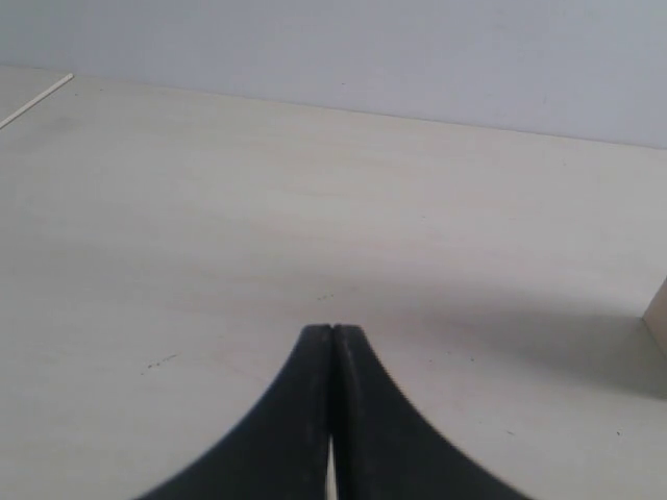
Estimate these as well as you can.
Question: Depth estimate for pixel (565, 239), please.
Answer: Approx. 47.5cm

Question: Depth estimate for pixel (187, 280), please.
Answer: Approx. 38.2cm

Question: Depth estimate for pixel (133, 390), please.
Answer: Approx. 30.3cm

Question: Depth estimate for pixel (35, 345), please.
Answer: Approx. 32.3cm

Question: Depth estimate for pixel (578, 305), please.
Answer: Approx. 40.1cm

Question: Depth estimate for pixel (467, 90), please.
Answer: Approx. 65.4cm

